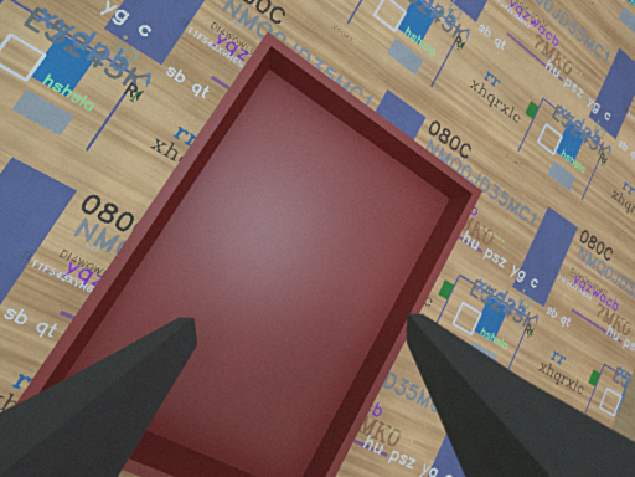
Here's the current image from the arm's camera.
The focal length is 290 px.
1. Find the depth of the tray at x=274, y=275. In centimeters, please. Tell me briefly.
About 21.5 cm.
2. Need depth of the point at x=486, y=86 from the camera. In centimeters, please. Tell me briefly.
26.1 cm, roughly.
3. What's the length of the vector from the tray at x=274, y=275 to the point at x=489, y=148? In centimeters, please. Tell me briefly.
Estimated: 22.2 cm.
4. For this image, determine the depth of the point at x=288, y=476. In centimeters, please. Tell me briefly.
It's about 21.6 cm away.
